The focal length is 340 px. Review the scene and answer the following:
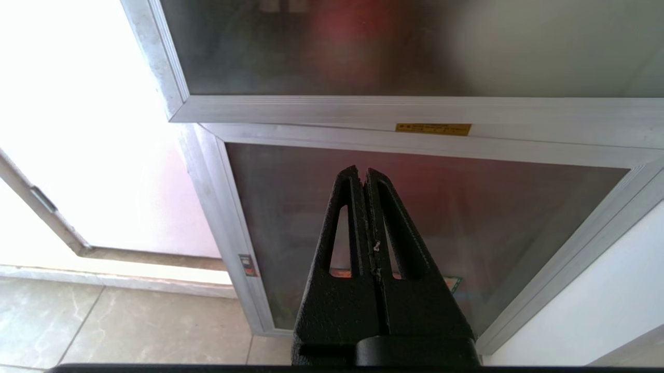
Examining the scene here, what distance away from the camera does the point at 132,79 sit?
657 millimetres

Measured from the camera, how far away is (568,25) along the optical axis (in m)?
0.314

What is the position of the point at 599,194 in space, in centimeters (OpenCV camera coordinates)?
(36.3, 1.4, 45.0)

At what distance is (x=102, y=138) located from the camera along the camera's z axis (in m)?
0.773

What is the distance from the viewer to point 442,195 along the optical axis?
48.6 cm

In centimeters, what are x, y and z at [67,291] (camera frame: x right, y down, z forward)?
(-97.6, 39.6, 121.1)

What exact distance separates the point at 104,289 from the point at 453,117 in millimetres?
1377

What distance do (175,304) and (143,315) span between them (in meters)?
0.105

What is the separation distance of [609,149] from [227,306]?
1.178m

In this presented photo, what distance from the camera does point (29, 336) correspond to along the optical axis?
3.621ft

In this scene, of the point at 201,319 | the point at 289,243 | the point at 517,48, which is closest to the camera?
the point at 517,48

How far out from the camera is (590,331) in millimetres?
586

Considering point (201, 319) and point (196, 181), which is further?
point (201, 319)

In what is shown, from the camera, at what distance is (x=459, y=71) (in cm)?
35.4

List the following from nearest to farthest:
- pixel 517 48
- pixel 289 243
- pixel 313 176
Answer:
1. pixel 517 48
2. pixel 313 176
3. pixel 289 243

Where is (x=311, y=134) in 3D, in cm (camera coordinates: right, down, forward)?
(-2.8, -6.4, 42.8)

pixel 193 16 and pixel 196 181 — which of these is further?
pixel 196 181

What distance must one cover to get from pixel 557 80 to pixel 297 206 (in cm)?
38.0

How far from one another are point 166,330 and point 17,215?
0.568m

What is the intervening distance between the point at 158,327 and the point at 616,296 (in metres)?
1.263

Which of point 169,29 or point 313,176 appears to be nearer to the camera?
point 169,29

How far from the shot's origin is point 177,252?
3.633 feet

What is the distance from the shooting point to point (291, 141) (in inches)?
17.32
